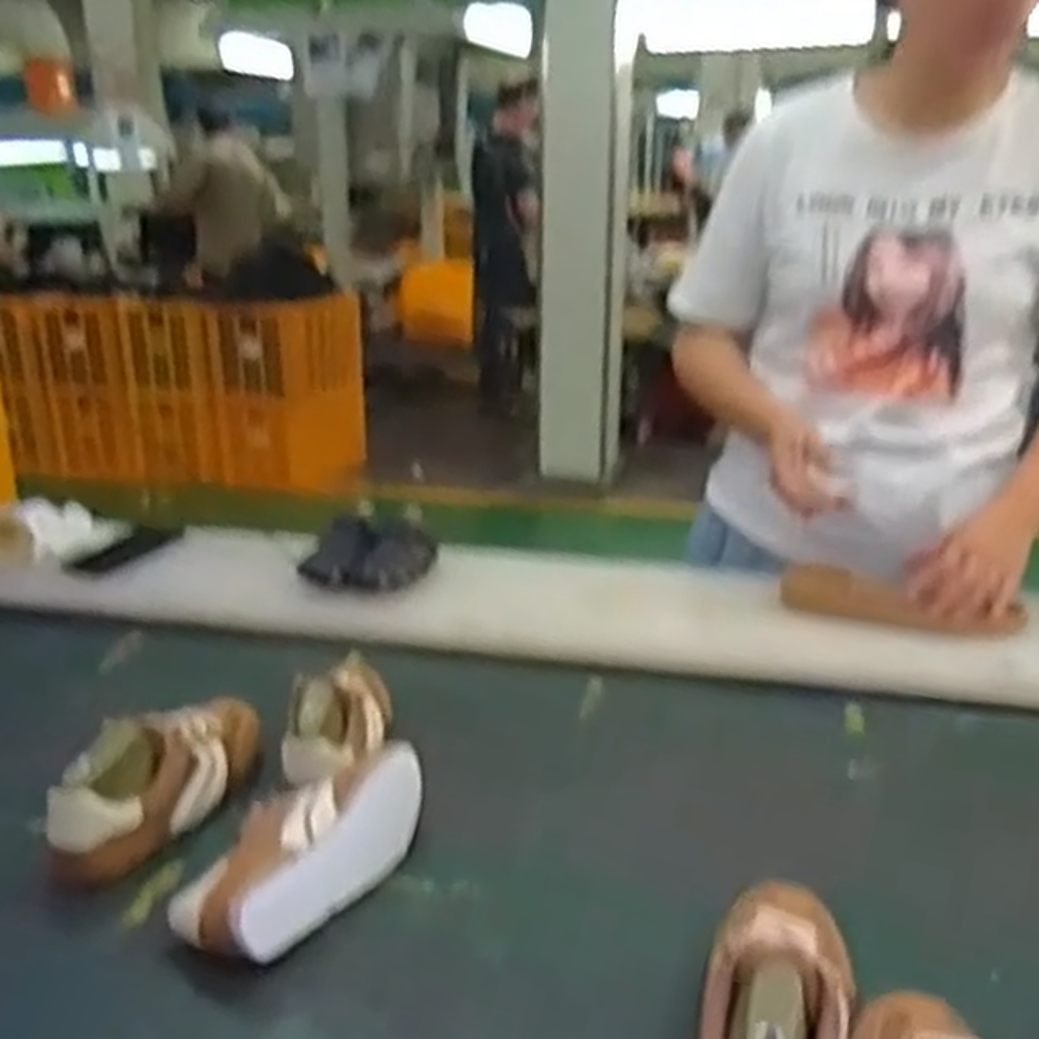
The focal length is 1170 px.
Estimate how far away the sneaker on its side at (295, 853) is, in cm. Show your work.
Edge pixels: (175, 936), (418, 758)
True size: about 22.8 cm
Size in the image = sqrt((418 - 175)^2 + (936 - 758)^2) = 301 px
Depth = focal length * true size / size in the image = 1170 * 22.8 / 301 = 88.6 cm
